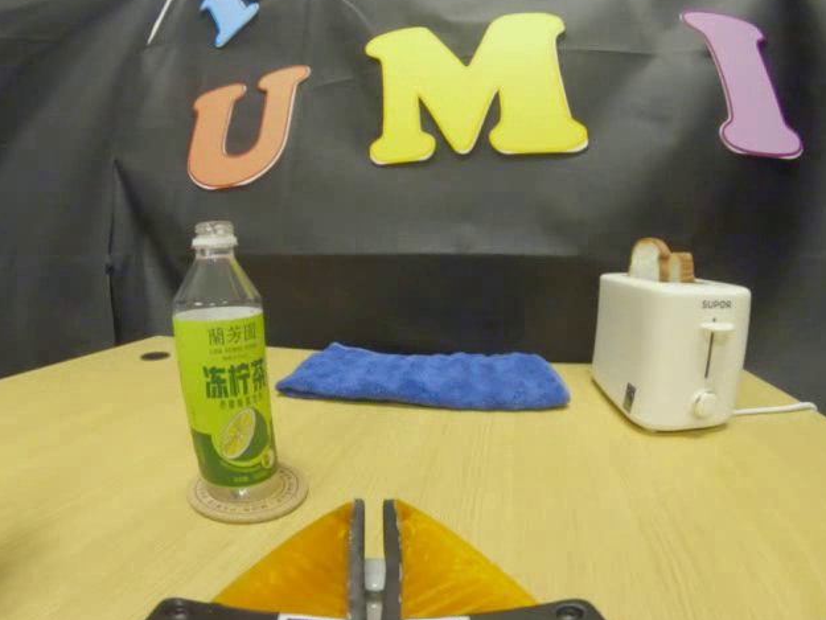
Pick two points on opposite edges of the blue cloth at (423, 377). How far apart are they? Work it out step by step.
Real span ≈ 34.4 cm
Edges: (294, 371), (564, 384)
Span in the image = √((564 − 294)² + (384 − 371)²) = 270 px
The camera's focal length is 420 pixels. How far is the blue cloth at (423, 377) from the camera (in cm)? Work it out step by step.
Depth = focal length × real span ÷ span in the image = 420 × 34.4 ÷ 270 = 53.5 cm
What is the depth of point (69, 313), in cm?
86.1
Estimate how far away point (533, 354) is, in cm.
61.6
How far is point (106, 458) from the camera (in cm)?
30.7
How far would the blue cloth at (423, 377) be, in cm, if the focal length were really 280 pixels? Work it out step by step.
Depth = focal length × real span ÷ span in the image = 280 × 34.4 ÷ 270 = 35.7 cm
